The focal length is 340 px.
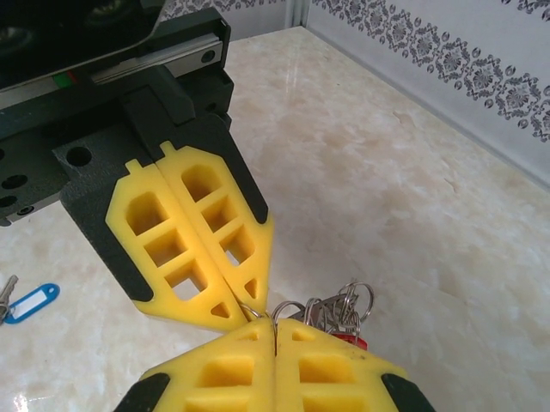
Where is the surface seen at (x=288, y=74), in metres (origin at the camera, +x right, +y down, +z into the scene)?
(0.024, -0.253, 0.629)

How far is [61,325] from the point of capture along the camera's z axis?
0.312 metres

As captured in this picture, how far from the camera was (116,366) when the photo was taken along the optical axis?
0.967 ft

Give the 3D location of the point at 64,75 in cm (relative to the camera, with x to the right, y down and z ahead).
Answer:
(-5.9, -3.8, 9.4)

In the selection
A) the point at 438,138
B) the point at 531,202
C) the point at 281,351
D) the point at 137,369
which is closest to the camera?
the point at 281,351

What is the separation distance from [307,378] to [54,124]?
90mm

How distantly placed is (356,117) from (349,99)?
0.160 feet

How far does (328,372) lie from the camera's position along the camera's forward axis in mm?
72

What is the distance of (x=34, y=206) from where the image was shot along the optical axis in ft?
0.399

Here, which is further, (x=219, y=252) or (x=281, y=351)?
(x=219, y=252)

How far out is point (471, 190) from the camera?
469mm

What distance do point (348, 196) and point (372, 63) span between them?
38.5 cm

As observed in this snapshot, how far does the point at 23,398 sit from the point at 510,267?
19.83 inches

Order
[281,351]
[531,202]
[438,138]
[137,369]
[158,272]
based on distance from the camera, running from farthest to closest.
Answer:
[438,138] > [531,202] > [137,369] > [158,272] > [281,351]

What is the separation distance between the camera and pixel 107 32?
7.9cm

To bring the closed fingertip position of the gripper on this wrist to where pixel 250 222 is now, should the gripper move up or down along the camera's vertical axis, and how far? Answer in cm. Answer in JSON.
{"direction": "up", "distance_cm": 3.1}

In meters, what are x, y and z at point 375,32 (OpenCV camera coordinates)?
(0.196, -0.349, 0.659)

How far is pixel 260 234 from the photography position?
11.1 cm

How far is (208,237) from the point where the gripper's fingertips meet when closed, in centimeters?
3.6

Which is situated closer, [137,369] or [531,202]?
[137,369]

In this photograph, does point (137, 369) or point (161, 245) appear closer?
point (161, 245)

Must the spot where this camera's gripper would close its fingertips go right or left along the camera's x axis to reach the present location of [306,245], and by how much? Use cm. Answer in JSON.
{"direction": "right", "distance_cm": 3.5}

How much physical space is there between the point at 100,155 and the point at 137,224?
0.022m

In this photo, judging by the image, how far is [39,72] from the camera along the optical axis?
8.4cm

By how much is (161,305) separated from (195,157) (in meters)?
0.045

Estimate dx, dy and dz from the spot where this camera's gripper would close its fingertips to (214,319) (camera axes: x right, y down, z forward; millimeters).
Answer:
(-19, -2, 10)

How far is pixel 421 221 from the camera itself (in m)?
0.426
